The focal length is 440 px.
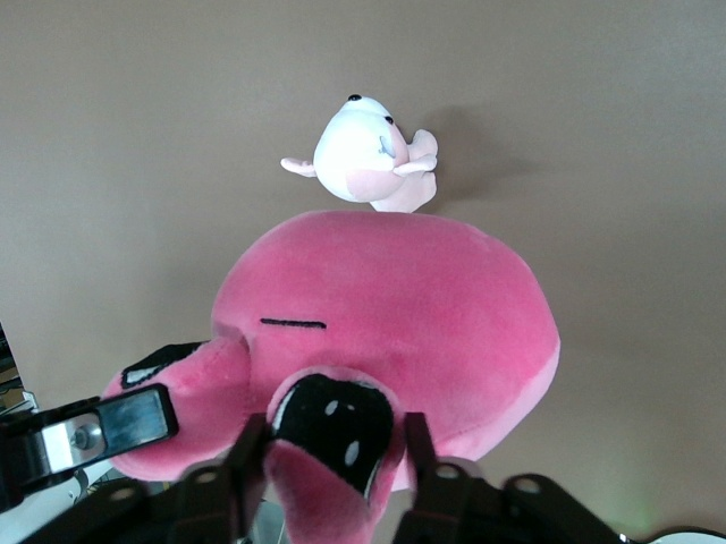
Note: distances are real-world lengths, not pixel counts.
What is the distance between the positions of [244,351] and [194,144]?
2.182 ft

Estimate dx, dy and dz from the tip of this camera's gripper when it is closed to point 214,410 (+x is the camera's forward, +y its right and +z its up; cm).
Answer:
(2.5, -5.4, 0.1)

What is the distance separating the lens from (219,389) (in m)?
0.189

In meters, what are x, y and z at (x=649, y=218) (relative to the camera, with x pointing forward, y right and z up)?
(0.500, 0.326, 0.064)

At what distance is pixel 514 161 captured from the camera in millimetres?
545

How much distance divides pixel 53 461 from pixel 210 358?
0.067 meters

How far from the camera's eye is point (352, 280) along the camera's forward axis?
0.200 metres

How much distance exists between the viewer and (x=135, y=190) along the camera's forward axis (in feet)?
2.848

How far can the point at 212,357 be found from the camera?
193 mm

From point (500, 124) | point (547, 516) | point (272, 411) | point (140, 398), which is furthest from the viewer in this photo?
point (500, 124)

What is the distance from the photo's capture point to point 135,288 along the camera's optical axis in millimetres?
970

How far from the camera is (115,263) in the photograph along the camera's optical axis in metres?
0.975

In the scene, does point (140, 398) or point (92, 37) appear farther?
point (92, 37)

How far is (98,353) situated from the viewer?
1.130m

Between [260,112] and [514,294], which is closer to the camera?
[514,294]

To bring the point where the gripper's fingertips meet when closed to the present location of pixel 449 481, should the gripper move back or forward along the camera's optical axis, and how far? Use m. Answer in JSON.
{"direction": "back", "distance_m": 0.053}

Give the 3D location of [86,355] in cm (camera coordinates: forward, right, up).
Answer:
(116.0, -74.4, -21.8)

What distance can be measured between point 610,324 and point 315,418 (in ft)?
1.722

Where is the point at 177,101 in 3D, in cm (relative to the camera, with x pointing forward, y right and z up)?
(74.9, -32.4, 29.7)

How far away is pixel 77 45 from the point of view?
2.670 ft

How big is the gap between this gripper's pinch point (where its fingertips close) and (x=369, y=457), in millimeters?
22

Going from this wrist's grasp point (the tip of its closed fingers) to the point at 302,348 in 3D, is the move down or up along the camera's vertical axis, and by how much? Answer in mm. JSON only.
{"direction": "up", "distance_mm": 27}

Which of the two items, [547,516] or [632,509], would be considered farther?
[632,509]

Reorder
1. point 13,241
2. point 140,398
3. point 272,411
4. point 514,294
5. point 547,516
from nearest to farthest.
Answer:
point 547,516 < point 272,411 < point 140,398 < point 514,294 < point 13,241

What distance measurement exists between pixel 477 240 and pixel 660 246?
0.401 m

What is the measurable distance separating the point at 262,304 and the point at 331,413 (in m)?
0.075

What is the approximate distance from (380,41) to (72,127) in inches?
27.69
